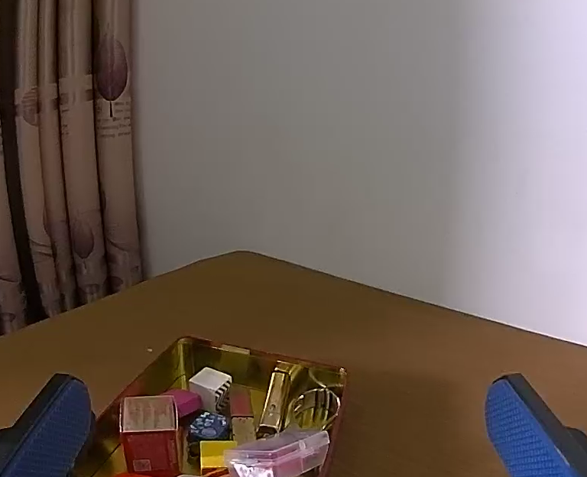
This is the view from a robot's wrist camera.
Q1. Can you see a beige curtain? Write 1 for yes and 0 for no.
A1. 1

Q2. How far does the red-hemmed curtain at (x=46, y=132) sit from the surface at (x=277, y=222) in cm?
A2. There isn't a red-hemmed curtain in this view.

